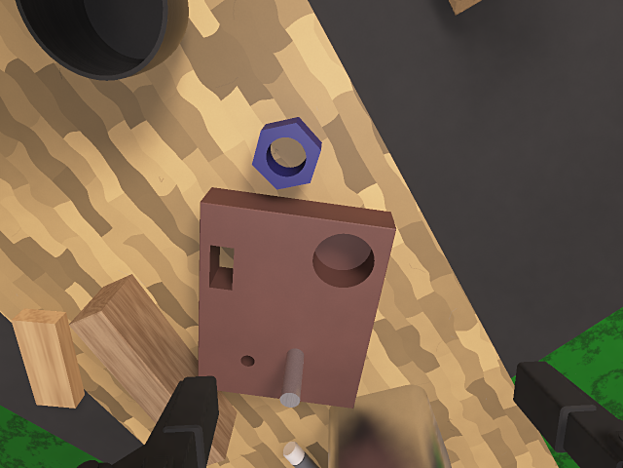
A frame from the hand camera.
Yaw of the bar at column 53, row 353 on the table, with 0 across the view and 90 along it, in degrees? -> 86
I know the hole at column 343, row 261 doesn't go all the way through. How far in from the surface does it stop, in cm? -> 2
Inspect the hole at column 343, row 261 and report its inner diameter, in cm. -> 3
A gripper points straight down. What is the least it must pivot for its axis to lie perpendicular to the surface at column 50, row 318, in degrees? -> 89
